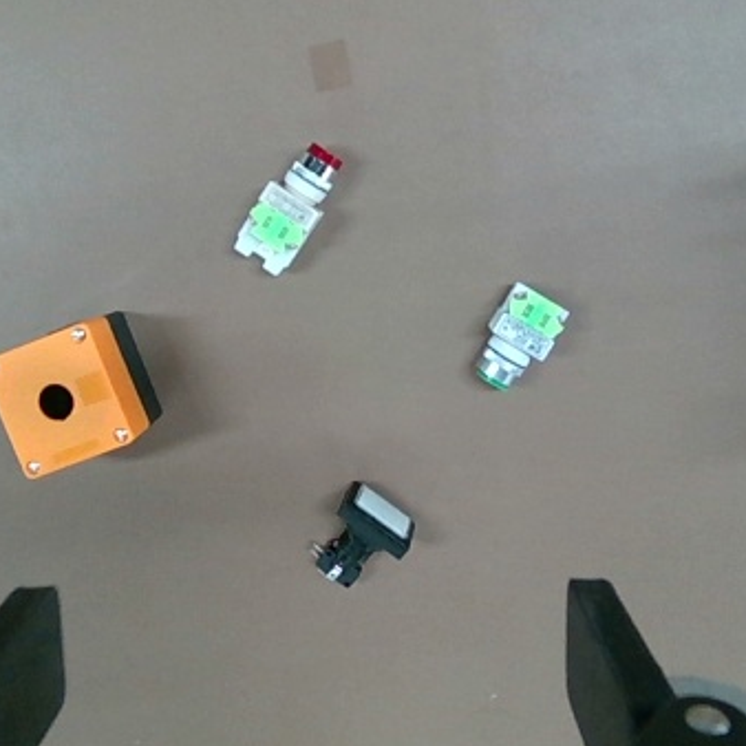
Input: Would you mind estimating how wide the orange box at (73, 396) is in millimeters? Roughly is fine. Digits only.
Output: 89
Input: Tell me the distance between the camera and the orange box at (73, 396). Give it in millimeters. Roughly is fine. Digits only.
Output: 502
